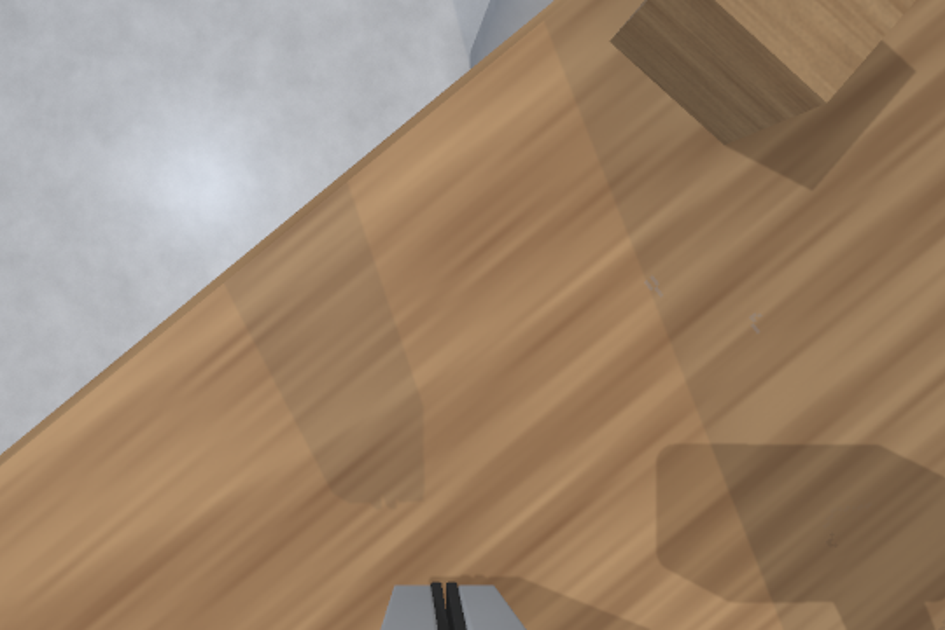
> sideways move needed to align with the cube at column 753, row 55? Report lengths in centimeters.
Right by 4.6 centimeters
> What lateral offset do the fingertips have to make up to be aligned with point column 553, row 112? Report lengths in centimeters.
Right by 2.2 centimeters
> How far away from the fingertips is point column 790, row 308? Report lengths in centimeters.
9.0 centimeters
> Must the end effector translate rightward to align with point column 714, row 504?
Yes
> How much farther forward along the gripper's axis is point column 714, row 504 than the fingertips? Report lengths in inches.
0.5 inches
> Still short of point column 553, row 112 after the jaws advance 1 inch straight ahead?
No
